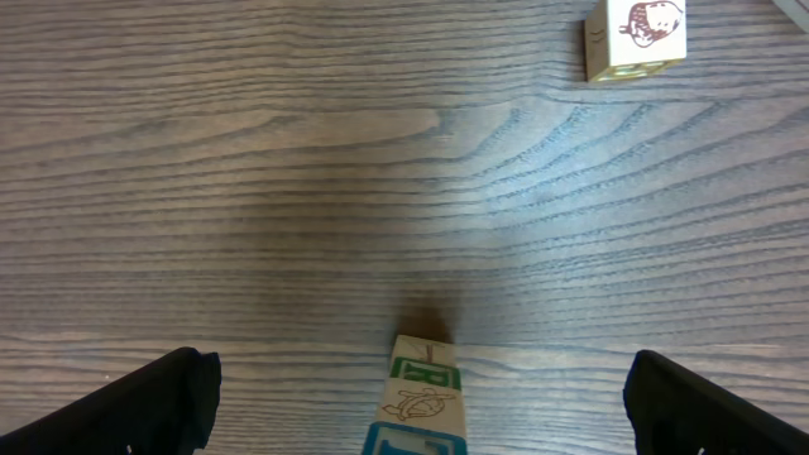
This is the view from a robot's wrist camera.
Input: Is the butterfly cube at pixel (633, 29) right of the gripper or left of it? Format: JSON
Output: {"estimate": "right"}
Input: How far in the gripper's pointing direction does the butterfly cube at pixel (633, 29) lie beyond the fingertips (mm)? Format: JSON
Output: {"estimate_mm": 115}
